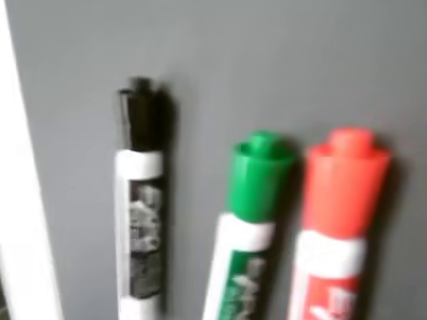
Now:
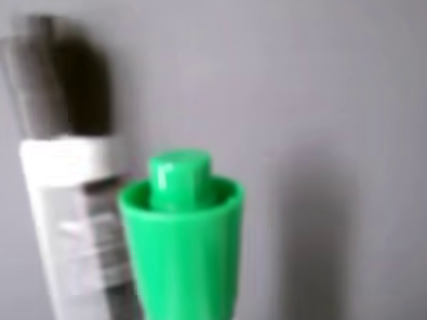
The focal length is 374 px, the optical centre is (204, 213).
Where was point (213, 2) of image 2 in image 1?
[188, 83]
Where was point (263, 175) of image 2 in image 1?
[217, 196]
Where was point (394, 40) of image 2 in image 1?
[279, 121]
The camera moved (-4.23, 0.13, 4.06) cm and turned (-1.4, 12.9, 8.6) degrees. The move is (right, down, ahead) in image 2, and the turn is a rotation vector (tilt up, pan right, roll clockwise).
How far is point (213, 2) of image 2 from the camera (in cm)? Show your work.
In image 1: (188, 83)
Lens distortion: small
With the camera's turn undone = (188, 83) rotated by (1.4, -12.9, -8.6) degrees = (80, 78)
Parallax in x = 80 - 213 = -133 px
Pixels from centre = 80 - 204 = -124 px
Depth = (focal length × move right - pixels from centre × move ahead) / parallax = (374 × (-4.23) - (-124) × 4.06) / (-133) = (-1582.02 - (-503.44)) / (-133) = -1078.58 / (-133) = 8.1 cm
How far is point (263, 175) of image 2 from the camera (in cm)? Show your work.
In image 1: (217, 196)
Lens distortion: small
With the camera's turn undone = (217, 196) rotated by (1.4, -12.9, -8.6) degrees = (129, 191)
Parallax in x = 129 - 263 = -134 px
Pixels from centre = 129 - 204 = -75 px
Depth = (focal length × move right - pixels from centre × move ahead) / parallax = (374 × (-4.23) - (-75) × 4.06) / (-134) = (-1582.02 - (-304.5)) / (-134) = -1277.52 / (-134) = 9.5 cm
